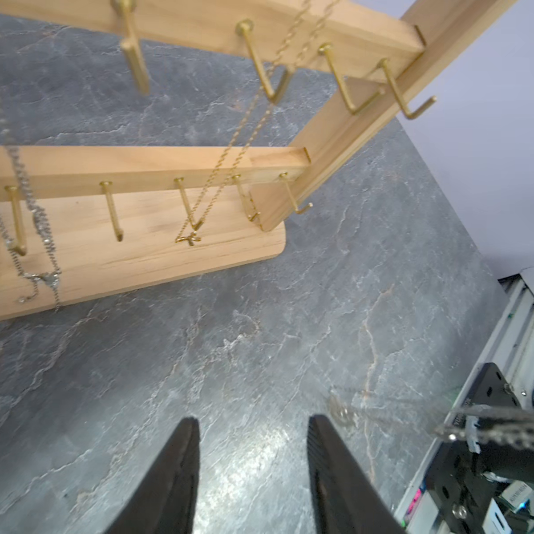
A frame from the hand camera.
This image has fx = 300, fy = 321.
the hook @ (x=246, y=26) forward offset from the jaw tips along the approach axis: 2.7 in
claw alignment to the hook @ (x=246, y=26): 0.0 in left / 4.3 in up
